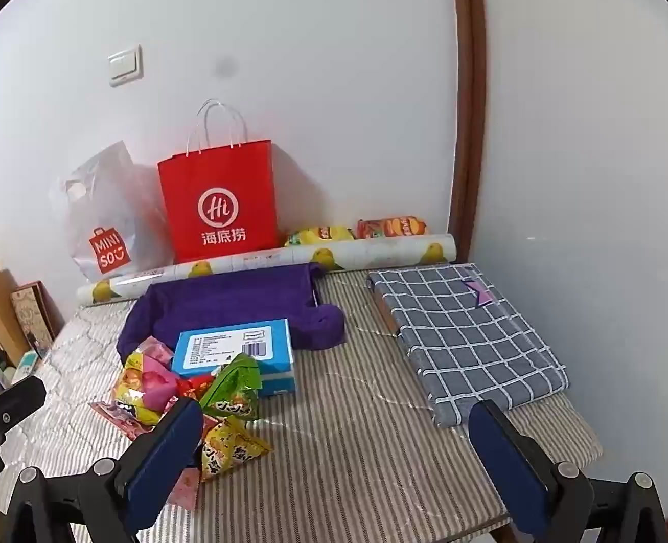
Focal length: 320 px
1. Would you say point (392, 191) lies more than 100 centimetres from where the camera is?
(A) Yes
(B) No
B
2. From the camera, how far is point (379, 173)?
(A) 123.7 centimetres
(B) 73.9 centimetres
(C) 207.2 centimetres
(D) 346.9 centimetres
B
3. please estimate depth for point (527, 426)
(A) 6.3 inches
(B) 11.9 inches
B
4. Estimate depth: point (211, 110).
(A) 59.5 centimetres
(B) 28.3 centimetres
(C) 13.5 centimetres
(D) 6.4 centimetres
A
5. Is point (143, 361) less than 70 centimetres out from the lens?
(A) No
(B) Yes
B
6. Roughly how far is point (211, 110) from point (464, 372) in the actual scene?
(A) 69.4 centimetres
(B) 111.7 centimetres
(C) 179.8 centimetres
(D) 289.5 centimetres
A
